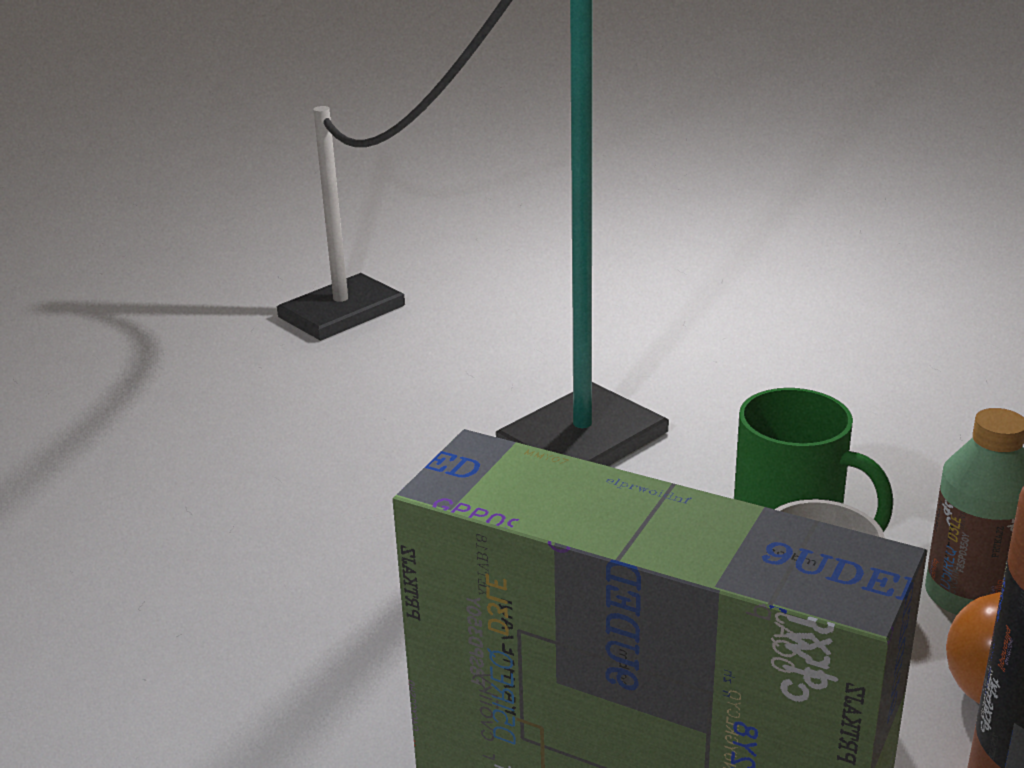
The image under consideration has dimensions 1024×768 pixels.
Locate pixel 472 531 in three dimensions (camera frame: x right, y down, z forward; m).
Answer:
(-0.015, 0.055, 0.504)

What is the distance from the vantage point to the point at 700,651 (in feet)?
1.569

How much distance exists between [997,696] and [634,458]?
390 millimetres

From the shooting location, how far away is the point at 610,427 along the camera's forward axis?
104.5 cm

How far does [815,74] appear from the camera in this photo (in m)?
1.834

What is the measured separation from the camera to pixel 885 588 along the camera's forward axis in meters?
0.461

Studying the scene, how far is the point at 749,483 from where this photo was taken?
2.940 ft

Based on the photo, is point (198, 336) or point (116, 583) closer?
point (116, 583)

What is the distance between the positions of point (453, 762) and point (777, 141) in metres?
1.185

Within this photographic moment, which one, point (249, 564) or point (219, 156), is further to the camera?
point (219, 156)

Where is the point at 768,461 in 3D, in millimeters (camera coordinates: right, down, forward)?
(165, 50, 876)

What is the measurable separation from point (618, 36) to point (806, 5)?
336 millimetres

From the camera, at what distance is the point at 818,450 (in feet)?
2.835

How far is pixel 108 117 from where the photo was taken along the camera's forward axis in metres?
1.763

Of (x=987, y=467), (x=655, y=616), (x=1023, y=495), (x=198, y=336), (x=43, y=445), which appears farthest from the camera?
(x=198, y=336)

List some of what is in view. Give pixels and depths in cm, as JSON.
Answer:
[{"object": "bottle", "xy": [977, 511], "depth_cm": 82.6}]

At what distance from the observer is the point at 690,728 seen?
1.634 ft

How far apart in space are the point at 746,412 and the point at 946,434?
0.228 m
